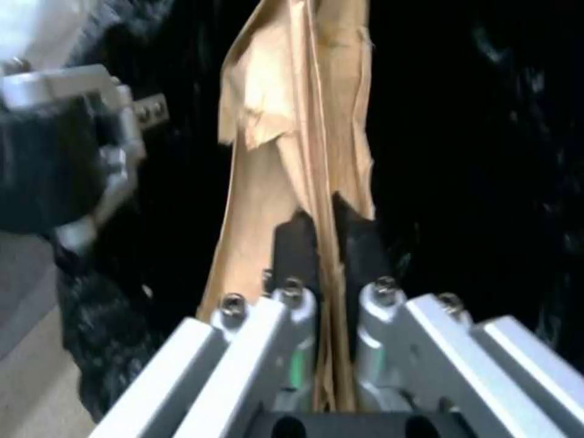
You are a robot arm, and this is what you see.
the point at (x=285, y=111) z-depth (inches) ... 5.7
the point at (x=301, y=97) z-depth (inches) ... 5.4
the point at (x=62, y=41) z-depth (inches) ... 15.5
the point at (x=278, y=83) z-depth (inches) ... 5.7
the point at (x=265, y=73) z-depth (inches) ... 5.8
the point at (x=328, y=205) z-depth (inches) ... 5.2
